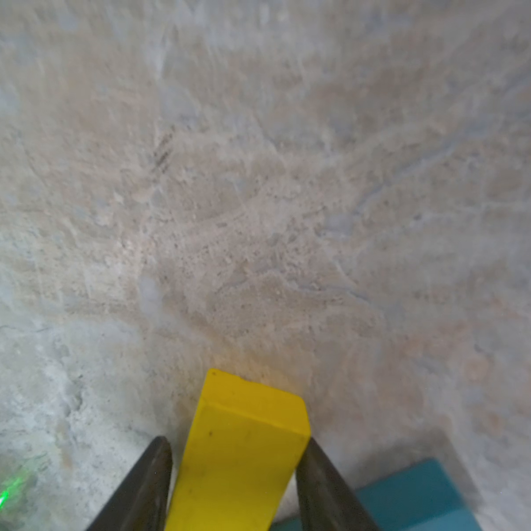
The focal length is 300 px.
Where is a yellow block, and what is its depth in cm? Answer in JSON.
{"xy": [250, 430], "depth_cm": 7.4}
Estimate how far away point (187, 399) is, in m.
0.089
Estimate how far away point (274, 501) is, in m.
0.081
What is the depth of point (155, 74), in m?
0.066
